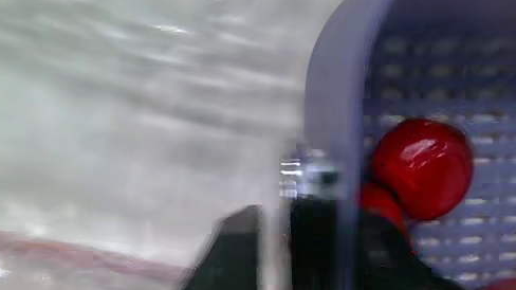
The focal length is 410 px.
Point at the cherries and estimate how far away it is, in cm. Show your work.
Position in the image: (421, 167)
Endpoints: (393, 128), (459, 202)
Size in the image = √((459 − 393)² + (202 − 128)²) = 99 px
Real size ≈ 2.9 cm
Distance = focal length × real size ÷ size in the image = 410 × 2.9 ÷ 99 = 12.0 cm
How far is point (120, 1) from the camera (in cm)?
11.6
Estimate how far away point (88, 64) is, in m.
0.120
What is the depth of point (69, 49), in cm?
11.8
